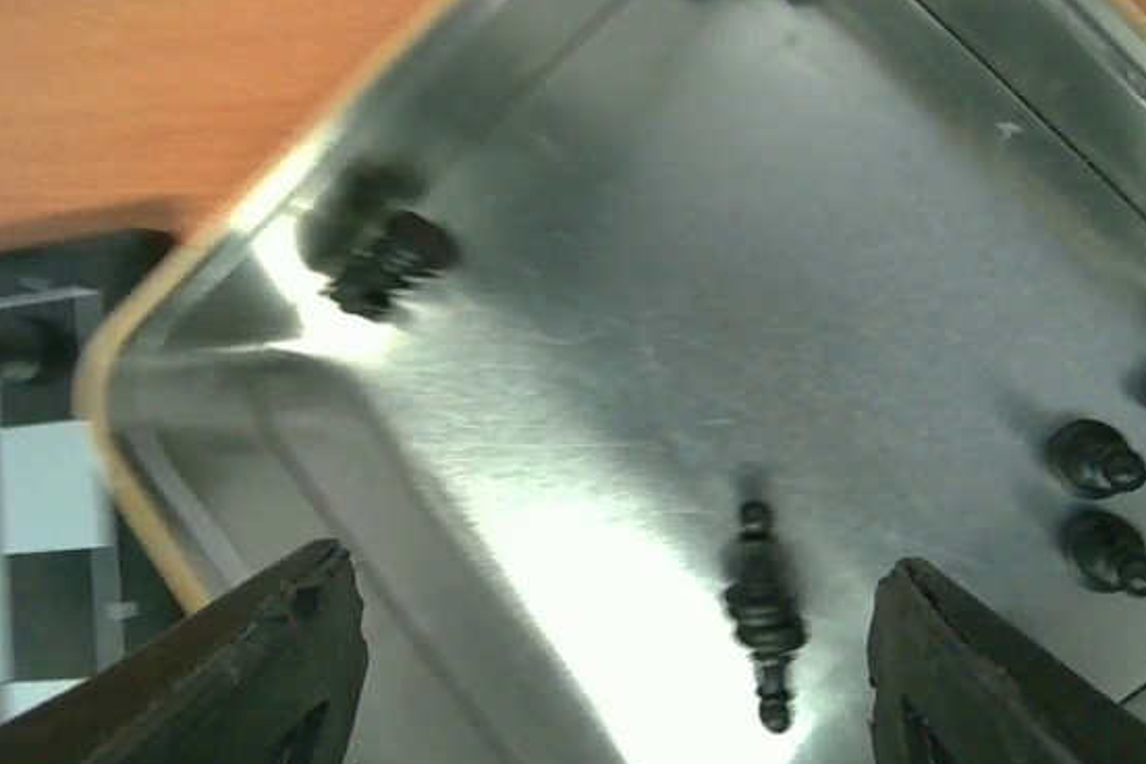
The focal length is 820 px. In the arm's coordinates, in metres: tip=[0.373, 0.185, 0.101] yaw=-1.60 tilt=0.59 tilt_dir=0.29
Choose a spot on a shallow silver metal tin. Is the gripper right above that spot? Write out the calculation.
Shallow silver metal tin: pixel (634, 291)
Where the gripper would land: (707, 481)
Error right in the picture ≈ -0.016 m
Error up in the picture ≈ 0.044 m
Picture right, in the arm's axes = (cos(yaw), sin(yaw)) = (cos(-1.60), sin(-1.60)) = (-0.029, -1.000)
Picture up, in the arm's axes = (-sin(yaw), cos(yaw)) = (1.000, -0.029)
Move = error right * picture right + error up * picture up = -0.016 * (-0.029, -1.000) + 0.044 * (1.000, -0.029) = (0.044, 0.015) m
New position = tip + move = (0.373, 0.185) + (0.044, 0.015) = (0.417, 0.200) m
Length of the move = sqrt(0.044^2 + 0.015^2) = 0.046 m
Lined up (within 0.02 m)? 0.046 >= 0.02, so no
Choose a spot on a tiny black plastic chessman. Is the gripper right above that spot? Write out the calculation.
Tiny black plastic chessman: pixel (762, 615)
Where the gripper would land: (707, 481)
Error right in the picture ≈ 0.012 m
Error up in the picture ≈ -0.026 m
Picture right, in the arm's axes = (cos(yaw), sin(yaw)) = (cos(-1.60), sin(-1.60)) = (-0.029, -1.000)
Picture up, in the arm's axes = (-sin(yaw), cos(yaw)) = (1.000, -0.029)
Move = error right * picture right + error up * picture up = 0.012 * (-0.029, -1.000) + (-0.026) * (1.000, -0.029) = (-0.026, -0.011) m
New position = tip + move = (0.373, 0.185) + (-0.026, -0.011) = (0.347, 0.174) m
Length of the move = sqrt((-0.026)^2 + (-0.011)^2) = 0.028 m
Lined up (within 0.02 m)? 0.028 >= 0.02, so no
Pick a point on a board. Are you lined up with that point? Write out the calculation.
Board: pixel (1, 499)
Where the gripper would land: (707, 481)
Error right in the picture ≈ -0.178 m
Error up in the picture ≈ -0.007 m
Picture right, in the arm's axes = (cos(yaw), sin(yaw)) = (cos(-1.60), sin(-1.60)) = (-0.029, -1.000)
Picture up, in the arm's axes = (-sin(yaw), cos(yaw)) = (1.000, -0.029)
Move = error right * picture right + error up * picture up = -0.178 * (-0.029, -1.000) + (-0.007) * (1.000, -0.029) = (-0.002, 0.178) m
New position = tip + move = (0.373, 0.185) + (-0.002, 0.178) = (0.371, 0.363) m
Length of the move = sqrt((-0.002)^2 + 0.178^2) = 0.178 m
Lined up (within 0.02 m)? 0.178 >= 0.02, so no
